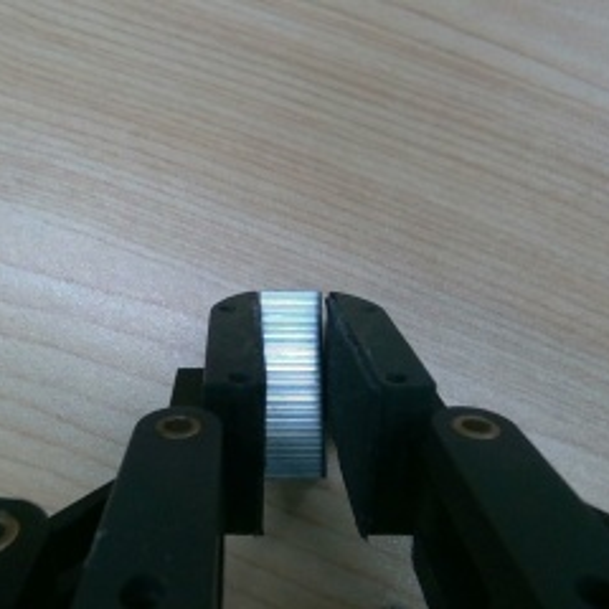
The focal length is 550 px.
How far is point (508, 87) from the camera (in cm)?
13.1
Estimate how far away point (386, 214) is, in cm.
12.3
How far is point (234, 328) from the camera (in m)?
0.087
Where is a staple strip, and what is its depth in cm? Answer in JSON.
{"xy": [293, 386], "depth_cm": 9.2}
